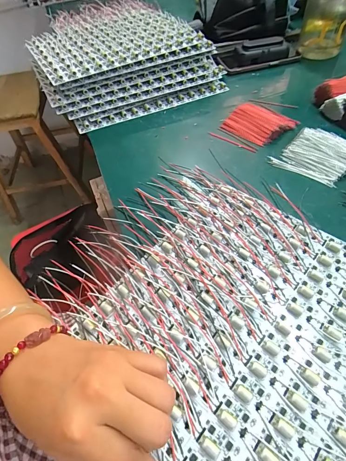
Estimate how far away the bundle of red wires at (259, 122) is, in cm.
45.1
